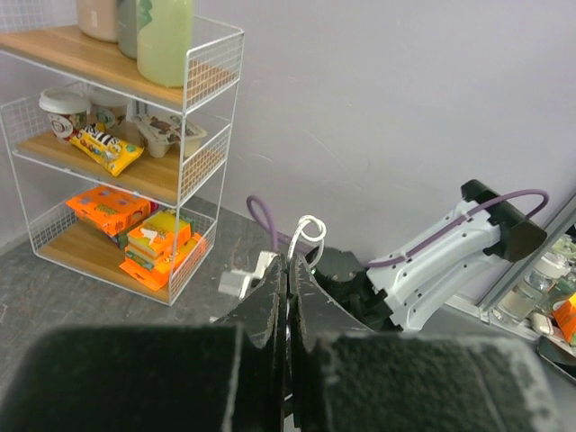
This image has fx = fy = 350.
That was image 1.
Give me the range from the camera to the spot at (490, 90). 66.6 centimeters
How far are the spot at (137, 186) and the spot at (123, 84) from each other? 16.3 centimeters
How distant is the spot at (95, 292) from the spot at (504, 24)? 89.4 centimeters
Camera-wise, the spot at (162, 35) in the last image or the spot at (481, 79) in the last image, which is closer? the spot at (162, 35) in the last image
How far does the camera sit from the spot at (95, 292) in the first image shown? 67.4 centimeters
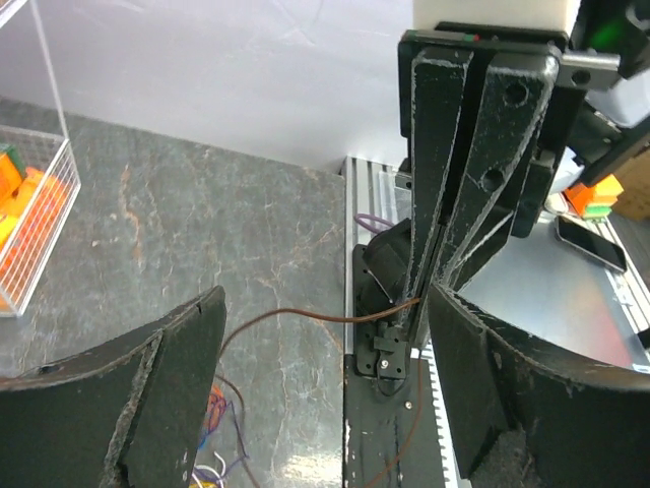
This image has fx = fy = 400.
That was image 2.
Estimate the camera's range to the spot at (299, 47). 57.8 centimeters
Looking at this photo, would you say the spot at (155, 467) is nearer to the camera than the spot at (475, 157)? yep
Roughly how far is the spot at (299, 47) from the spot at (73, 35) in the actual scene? 32.0 centimeters
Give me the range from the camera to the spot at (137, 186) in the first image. 55.7 centimeters
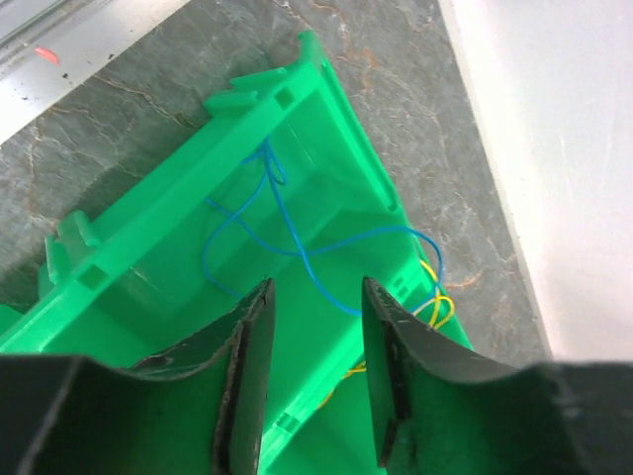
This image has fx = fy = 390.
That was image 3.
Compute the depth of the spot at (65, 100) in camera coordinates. 16.8 centimeters
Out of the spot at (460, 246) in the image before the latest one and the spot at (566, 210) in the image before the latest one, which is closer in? the spot at (460, 246) in the image before the latest one
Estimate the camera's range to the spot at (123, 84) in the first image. 45.8 centimeters
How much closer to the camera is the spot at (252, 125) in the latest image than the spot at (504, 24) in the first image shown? 47.2 centimeters
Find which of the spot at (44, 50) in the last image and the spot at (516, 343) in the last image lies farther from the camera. the spot at (516, 343) in the last image
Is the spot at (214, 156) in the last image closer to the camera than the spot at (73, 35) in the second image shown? yep
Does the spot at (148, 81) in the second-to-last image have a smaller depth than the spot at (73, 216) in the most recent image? nope
